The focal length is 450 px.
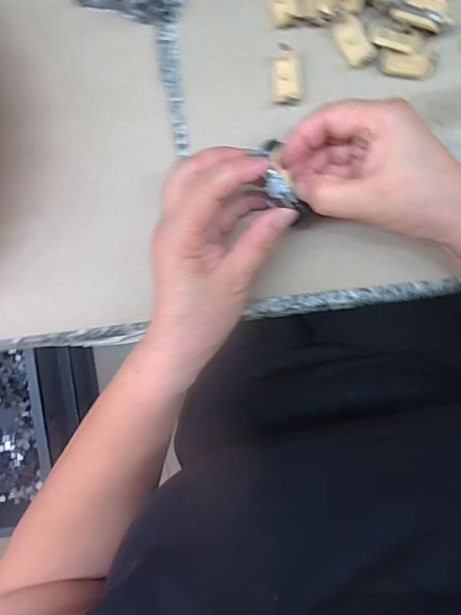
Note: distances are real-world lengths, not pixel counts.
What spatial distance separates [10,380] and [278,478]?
2.939 ft

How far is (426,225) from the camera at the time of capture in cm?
23.5

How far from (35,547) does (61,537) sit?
21 millimetres

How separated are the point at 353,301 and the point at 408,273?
4.2 centimetres

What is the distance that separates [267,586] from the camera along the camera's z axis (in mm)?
185

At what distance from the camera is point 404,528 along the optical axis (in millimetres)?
187

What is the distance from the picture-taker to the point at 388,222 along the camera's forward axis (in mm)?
237

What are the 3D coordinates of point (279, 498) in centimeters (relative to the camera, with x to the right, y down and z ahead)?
(2.5, 9.4, 22.6)

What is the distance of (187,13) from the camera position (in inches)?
12.04

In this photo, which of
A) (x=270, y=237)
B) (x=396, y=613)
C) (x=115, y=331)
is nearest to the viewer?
(x=396, y=613)

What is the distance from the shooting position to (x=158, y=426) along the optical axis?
0.971 feet

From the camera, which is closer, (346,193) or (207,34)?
(346,193)

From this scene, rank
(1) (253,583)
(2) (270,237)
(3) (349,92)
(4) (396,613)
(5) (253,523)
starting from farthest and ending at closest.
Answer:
1. (3) (349,92)
2. (2) (270,237)
3. (5) (253,523)
4. (1) (253,583)
5. (4) (396,613)

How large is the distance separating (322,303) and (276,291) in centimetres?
3.3

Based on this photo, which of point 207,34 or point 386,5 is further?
point 207,34

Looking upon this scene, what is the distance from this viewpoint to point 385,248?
11.48 inches

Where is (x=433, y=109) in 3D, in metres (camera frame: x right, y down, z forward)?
(0.139, -0.136, 0.287)

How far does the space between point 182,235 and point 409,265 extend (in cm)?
15.4

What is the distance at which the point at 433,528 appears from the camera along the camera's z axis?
0.595ft

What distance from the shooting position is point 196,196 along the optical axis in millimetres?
238

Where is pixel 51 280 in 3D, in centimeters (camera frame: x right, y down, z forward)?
(-12.5, -2.1, 34.0)

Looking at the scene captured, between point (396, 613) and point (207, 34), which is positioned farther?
point (207, 34)

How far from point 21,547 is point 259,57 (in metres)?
0.360
